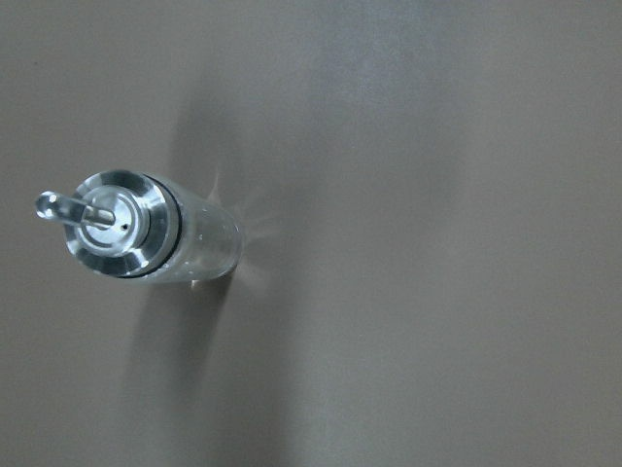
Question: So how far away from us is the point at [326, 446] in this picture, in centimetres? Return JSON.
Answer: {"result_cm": 36.8}

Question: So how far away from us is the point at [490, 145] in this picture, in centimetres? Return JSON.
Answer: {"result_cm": 37.6}

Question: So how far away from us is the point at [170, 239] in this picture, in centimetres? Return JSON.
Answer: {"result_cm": 21.9}

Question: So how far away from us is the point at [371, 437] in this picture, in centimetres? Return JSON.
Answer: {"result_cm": 36.8}

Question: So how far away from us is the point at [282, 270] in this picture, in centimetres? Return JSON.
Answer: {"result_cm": 37.4}

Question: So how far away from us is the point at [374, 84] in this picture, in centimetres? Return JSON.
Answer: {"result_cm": 37.9}

